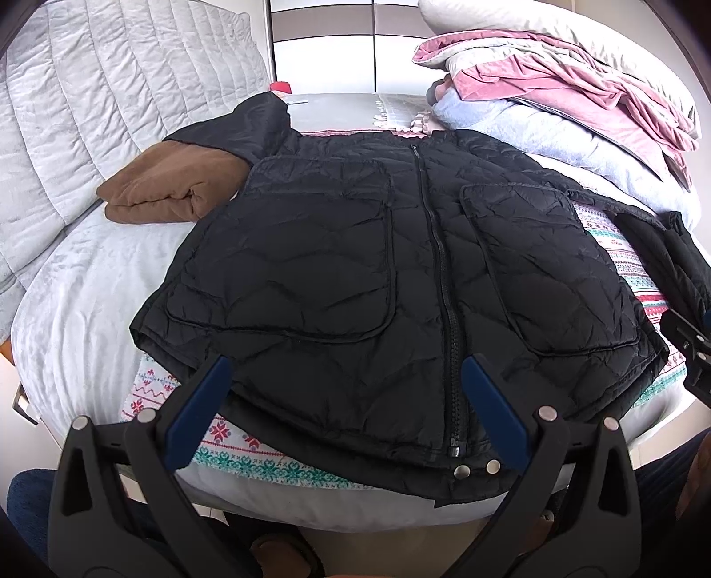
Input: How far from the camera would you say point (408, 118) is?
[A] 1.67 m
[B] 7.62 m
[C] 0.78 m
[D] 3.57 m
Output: C
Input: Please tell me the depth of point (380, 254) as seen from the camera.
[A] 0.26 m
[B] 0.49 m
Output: A
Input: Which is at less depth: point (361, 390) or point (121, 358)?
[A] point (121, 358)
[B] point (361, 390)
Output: B
